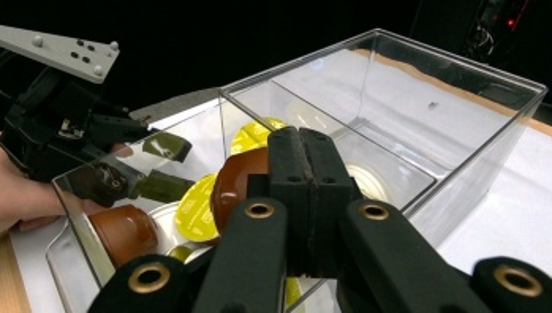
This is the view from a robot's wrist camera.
the depth at pixel (279, 5)? Measure in m.
=> approx. 1.404 m
Work out how far pixel (155, 187) is from the camera's viewpoint. Measure in m.
=> approx. 0.241 m
Where along the depth axis is pixel (124, 162), counting from the camera? Measure in m.
=> approx. 0.224 m
